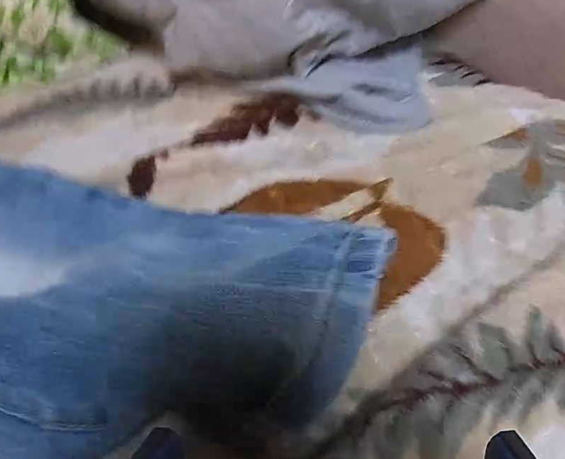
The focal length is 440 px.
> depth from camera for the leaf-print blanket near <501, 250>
21.6 centimeters
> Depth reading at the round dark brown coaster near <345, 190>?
I'd need a view that shows the round dark brown coaster, and this one doesn't.
